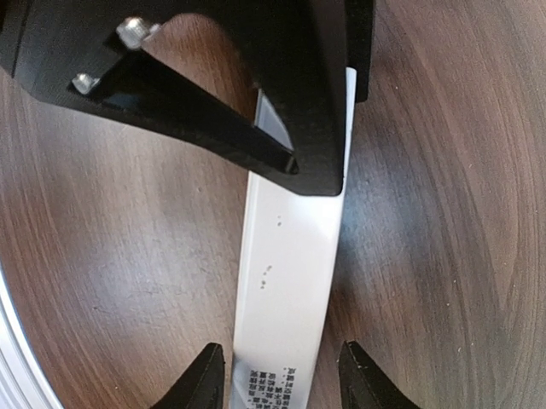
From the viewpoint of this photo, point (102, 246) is 0.114 m away.
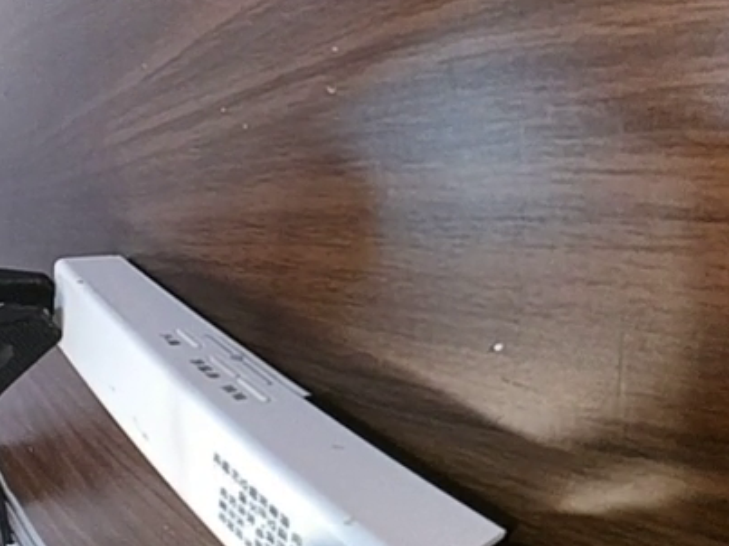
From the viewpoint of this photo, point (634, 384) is 0.079 m away.
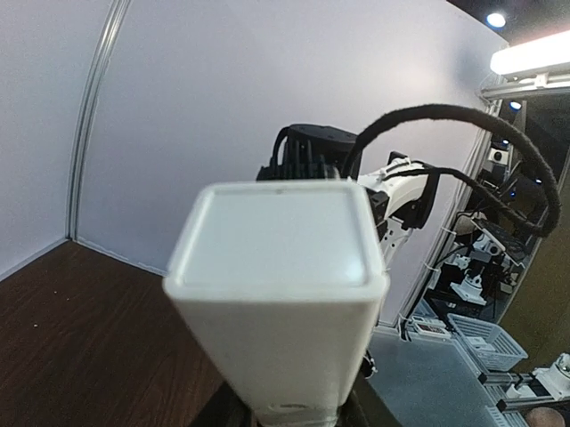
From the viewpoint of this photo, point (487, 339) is 1.052 m away.
